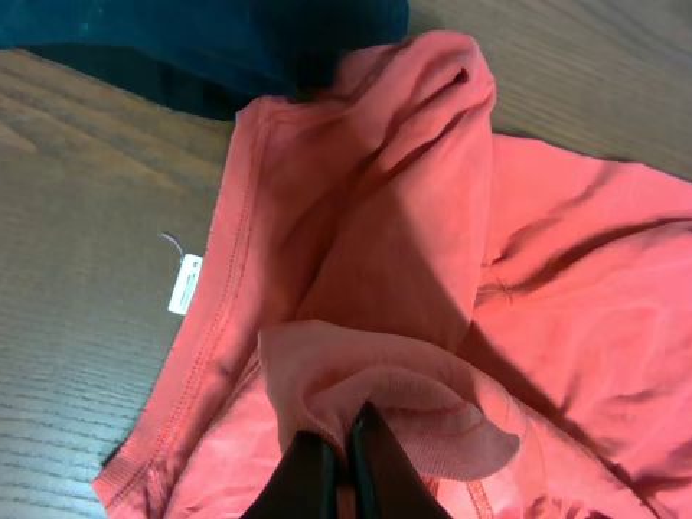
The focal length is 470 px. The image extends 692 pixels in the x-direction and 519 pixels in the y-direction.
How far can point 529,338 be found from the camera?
0.307m

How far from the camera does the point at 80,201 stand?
244mm

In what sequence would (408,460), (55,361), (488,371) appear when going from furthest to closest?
(488,371)
(55,361)
(408,460)

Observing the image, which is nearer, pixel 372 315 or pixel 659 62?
pixel 372 315

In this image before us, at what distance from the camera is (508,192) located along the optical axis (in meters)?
0.305

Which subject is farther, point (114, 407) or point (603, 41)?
point (603, 41)

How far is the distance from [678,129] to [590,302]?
0.553 feet

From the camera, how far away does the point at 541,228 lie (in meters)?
0.310

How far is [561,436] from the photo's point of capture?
284 millimetres

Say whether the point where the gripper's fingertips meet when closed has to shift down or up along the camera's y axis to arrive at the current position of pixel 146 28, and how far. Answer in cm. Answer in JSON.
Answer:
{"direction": "up", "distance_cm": 12.1}

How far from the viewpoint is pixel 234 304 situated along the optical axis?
26.0cm

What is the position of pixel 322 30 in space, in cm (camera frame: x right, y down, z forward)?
(-1.0, -9.8, 20.0)

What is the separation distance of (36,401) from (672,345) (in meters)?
0.400

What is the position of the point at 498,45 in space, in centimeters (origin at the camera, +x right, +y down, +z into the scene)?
(10.5, -14.8, 32.2)

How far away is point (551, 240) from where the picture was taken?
309 mm

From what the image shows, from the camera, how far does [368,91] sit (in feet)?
0.852

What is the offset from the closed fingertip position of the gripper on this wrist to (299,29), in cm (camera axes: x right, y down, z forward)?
(-1.9, -13.1, 10.1)

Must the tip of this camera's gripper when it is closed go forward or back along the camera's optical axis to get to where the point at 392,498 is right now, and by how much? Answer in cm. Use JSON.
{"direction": "back", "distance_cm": 3.7}

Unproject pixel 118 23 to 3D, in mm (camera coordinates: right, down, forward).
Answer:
(-84, -87, 172)

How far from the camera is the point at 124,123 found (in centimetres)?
25.3

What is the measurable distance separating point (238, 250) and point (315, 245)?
43 mm

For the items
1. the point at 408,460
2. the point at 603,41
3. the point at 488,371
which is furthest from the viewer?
the point at 603,41

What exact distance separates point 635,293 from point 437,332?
0.523 ft

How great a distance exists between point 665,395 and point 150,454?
0.334 metres

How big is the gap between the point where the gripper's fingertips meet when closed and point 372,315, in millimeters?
159

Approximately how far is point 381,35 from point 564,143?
183 mm

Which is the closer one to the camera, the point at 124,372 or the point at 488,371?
the point at 124,372
